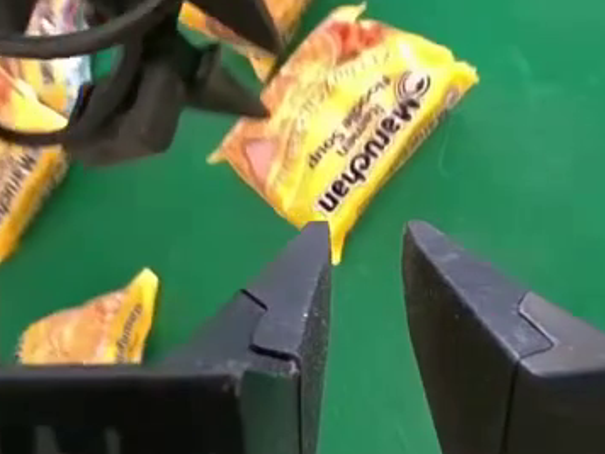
Q1. Estimate the straight-line distance from the gripper tips to the yellow-orange packet at column 354, row 135. Measure in mm.
A1. About 214 millimetres.

